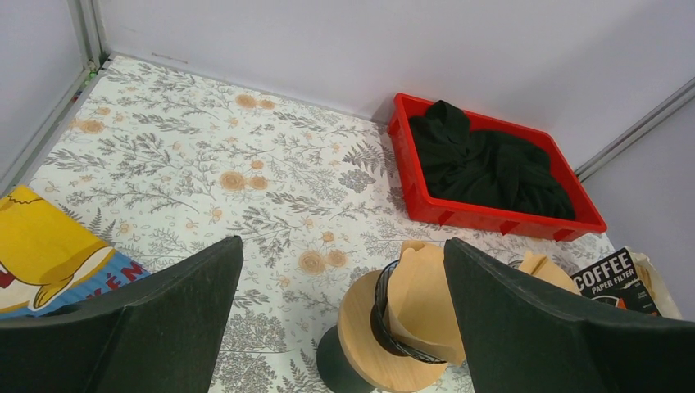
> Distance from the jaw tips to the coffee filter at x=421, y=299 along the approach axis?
The forward offset of the coffee filter at x=421, y=299 from the gripper's fingertips along the gripper's axis is 3.7 cm.
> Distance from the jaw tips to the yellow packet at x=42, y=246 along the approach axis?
The forward offset of the yellow packet at x=42, y=246 from the gripper's fingertips along the gripper's axis is 12.4 cm.
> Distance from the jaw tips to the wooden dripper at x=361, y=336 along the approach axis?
The forward offset of the wooden dripper at x=361, y=336 from the gripper's fingertips along the gripper's axis is 3.1 cm.
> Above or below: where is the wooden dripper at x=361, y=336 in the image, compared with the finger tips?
The wooden dripper at x=361, y=336 appears below the finger tips in the image.
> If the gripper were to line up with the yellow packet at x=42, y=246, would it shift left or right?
The side of the gripper that the yellow packet at x=42, y=246 is on is the left.
